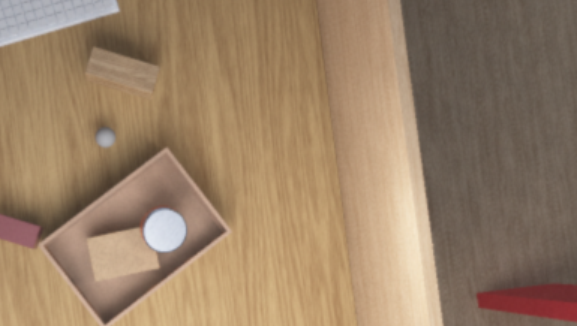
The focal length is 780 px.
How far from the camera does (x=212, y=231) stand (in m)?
1.521

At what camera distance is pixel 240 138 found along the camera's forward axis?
1.557m

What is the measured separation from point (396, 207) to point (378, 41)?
26.9 centimetres

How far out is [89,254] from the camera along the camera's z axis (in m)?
1.467

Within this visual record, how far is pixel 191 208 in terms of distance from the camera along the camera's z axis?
1.518m

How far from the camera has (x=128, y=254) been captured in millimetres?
1433

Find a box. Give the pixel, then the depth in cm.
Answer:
[120,254], 143.0 cm

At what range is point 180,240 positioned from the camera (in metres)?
1.424

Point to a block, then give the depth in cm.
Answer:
[122, 74], 145.5 cm

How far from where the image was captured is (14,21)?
1478 millimetres

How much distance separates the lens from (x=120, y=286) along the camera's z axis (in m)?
1.472

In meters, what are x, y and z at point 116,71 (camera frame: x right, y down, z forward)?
(-0.324, -0.174, 1.453)

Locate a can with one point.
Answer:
(164,229)

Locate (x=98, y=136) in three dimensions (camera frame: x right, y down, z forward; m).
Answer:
(-0.363, -0.051, 1.467)
